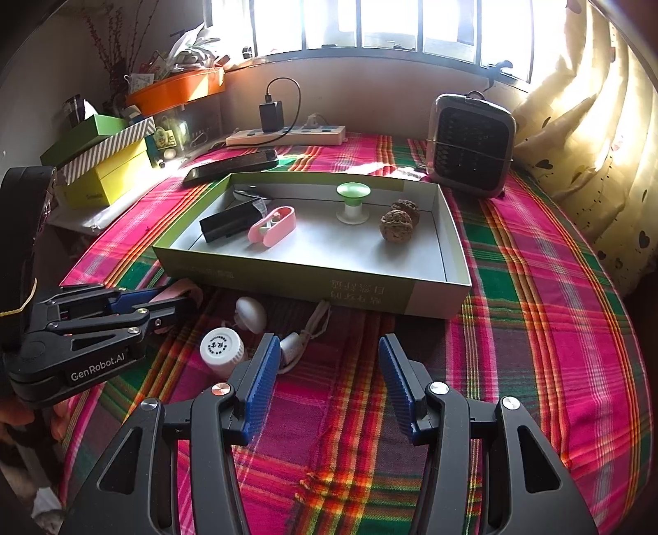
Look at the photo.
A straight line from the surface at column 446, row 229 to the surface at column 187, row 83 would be 0.610 meters long.
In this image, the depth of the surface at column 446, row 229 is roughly 0.201 meters.
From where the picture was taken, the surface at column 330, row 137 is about 0.436 meters away.
